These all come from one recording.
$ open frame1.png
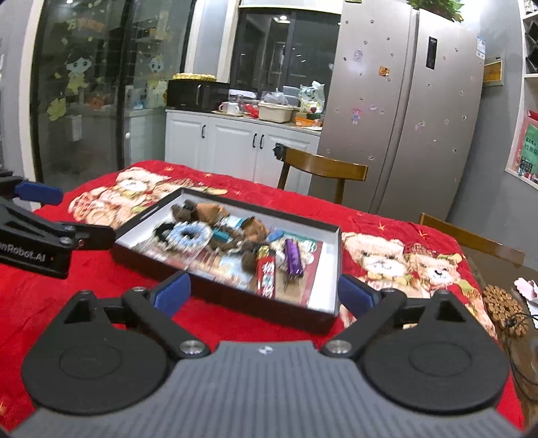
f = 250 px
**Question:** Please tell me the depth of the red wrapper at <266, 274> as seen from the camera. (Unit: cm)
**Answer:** 31 cm

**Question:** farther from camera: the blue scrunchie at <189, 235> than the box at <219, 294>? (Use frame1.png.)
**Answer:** yes

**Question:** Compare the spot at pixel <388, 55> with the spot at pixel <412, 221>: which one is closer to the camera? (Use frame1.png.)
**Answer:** the spot at pixel <388, 55>

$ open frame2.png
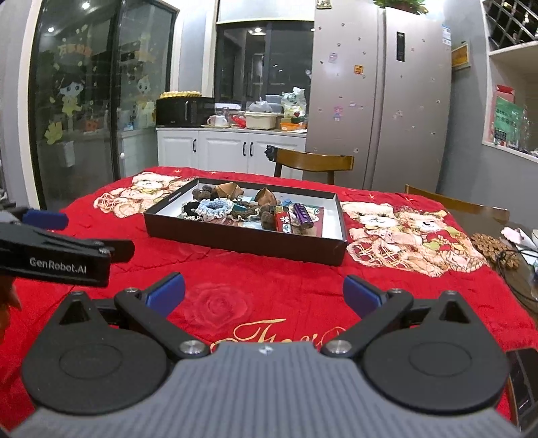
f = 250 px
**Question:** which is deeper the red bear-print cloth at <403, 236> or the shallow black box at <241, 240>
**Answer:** the red bear-print cloth

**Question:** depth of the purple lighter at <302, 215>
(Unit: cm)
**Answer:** 43 cm

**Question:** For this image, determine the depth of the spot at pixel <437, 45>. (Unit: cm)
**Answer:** 102 cm

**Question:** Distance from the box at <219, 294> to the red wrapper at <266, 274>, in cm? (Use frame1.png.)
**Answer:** 6 cm

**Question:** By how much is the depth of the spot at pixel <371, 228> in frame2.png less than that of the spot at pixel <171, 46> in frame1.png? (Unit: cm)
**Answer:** 138 cm

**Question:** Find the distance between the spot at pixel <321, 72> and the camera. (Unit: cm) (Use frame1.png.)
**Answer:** 189 cm

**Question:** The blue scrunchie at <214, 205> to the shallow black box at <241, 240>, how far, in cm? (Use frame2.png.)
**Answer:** 13 cm

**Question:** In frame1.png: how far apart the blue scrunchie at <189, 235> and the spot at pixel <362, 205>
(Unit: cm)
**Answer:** 129 cm

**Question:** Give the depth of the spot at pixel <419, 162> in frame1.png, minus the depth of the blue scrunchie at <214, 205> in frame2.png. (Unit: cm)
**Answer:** 77 cm

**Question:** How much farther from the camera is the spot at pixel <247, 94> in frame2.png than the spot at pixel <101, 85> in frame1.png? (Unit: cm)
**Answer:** 95 cm

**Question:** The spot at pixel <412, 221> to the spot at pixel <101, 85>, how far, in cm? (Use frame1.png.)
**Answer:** 231 cm

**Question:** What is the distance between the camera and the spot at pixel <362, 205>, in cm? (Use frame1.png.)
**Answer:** 145 cm

